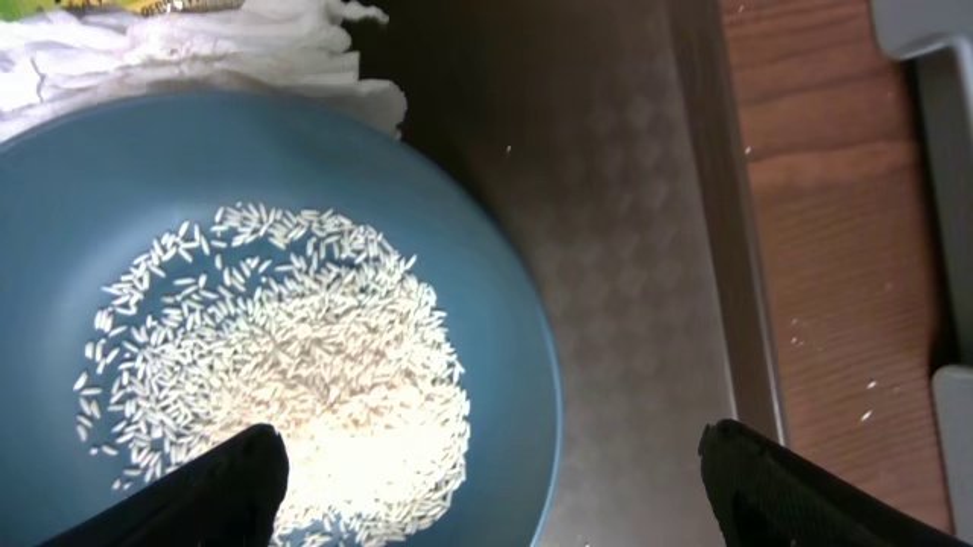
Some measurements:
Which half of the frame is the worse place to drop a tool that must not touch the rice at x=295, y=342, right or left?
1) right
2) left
2
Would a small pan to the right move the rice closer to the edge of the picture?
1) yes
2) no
1
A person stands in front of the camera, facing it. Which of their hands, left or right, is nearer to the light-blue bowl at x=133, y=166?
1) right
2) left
1
